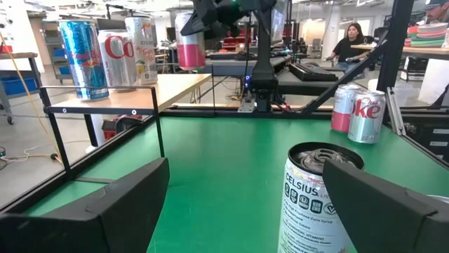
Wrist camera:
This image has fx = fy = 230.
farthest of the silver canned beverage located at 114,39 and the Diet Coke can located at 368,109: The Diet Coke can
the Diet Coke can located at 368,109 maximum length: 12 centimetres
